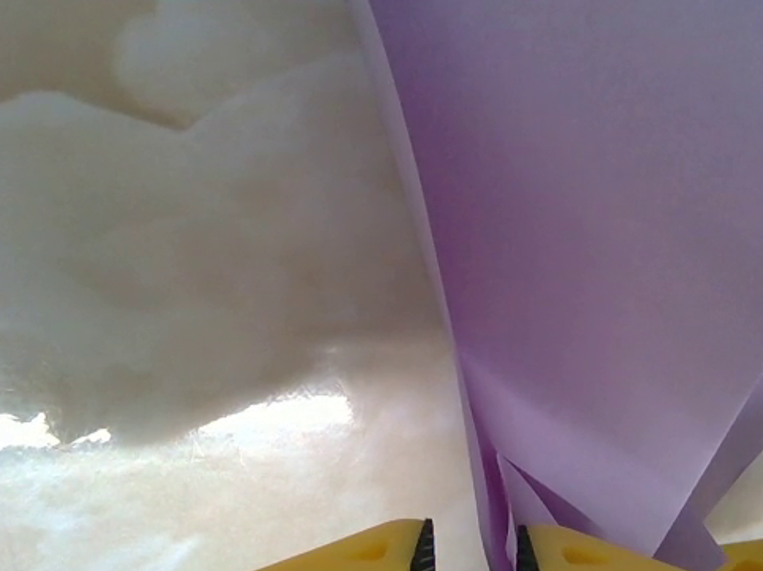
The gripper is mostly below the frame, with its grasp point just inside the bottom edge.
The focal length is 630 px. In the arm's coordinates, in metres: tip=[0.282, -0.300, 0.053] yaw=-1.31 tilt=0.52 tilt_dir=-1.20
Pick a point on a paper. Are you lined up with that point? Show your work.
Paper: pixel (643, 138)
Spot straight below the gripper: (382, 431)
Gap right in the picture ~ 0.054 m
Gap up in the picture ~ 0.055 m
Picture right, in the arm's axes = (cos(yaw), sin(yaw)) = (cos(-1.31), sin(-1.31)) = (0.258, -0.966)
Picture up, in the arm's axes = (-sin(yaw), cos(yaw)) = (0.966, 0.258)
Move = gap right * picture right + gap up * picture up = 0.054 * (0.258, -0.966) + 0.055 * (0.966, 0.258) = (0.067, -0.038) m
Target = tip + move = (0.282, -0.300) + (0.067, -0.038) = (0.349, -0.338) m
Distance to move = sqrt(0.067**2 + (-0.038)**2) = 0.077 m
Lined up (within 0.02 m)? 0.077 >= 0.02, so no
